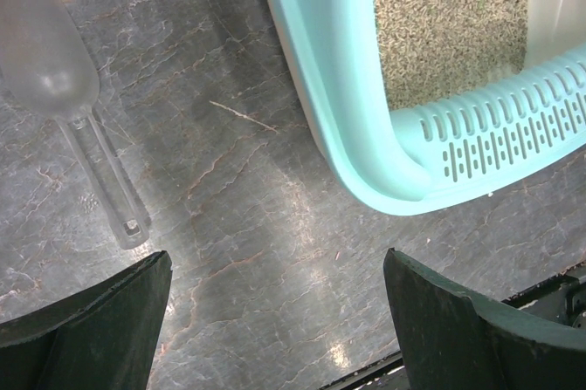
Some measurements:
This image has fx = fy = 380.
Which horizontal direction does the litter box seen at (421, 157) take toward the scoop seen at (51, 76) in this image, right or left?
left
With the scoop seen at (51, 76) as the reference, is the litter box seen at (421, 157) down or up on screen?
down
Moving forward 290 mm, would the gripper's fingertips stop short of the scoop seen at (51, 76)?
no
